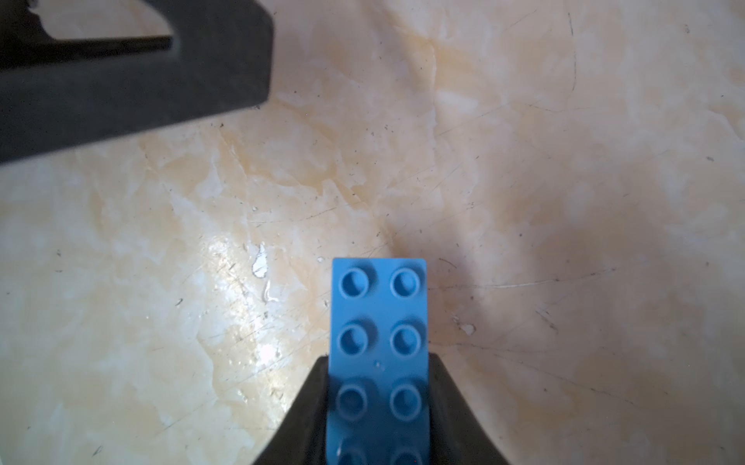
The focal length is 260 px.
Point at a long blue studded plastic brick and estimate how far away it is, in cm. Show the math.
Location: (378, 359)
Endpoints: (329, 361), (428, 361)
Apparent size = 428 − 329 = 99 px
True size ≈ 3.1 cm
Distance from the camera = focal length × true size ÷ apparent size = 260 × 3.1 ÷ 99 = 8.1 cm
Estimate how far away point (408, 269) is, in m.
0.084
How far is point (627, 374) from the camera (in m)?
0.141
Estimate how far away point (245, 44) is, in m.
0.047
